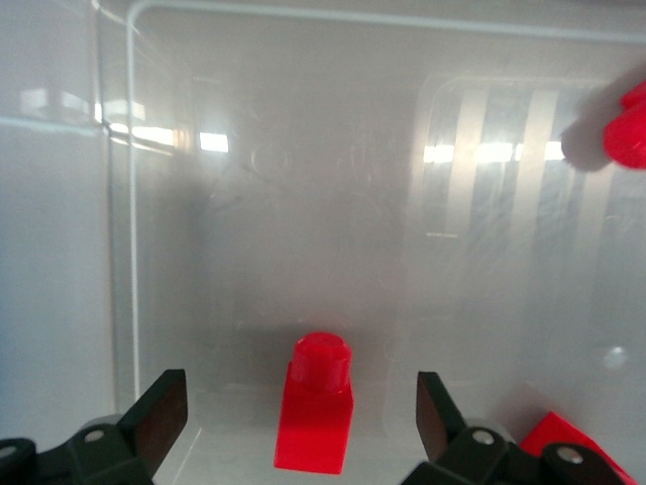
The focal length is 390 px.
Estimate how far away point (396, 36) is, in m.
0.17
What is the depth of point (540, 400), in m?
0.20
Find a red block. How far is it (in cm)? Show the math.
Pixel: (315, 410)
Edges: (281, 397), (354, 407)
Apparent span = sqrt((354 - 281)**2 + (407 - 397)**2) = 74 px
Physical span ~ 3.1 cm
Depth = focal length * physical span / apparent span = 390 * 3.1 / 74 = 16.3 cm
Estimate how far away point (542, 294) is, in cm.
19.3
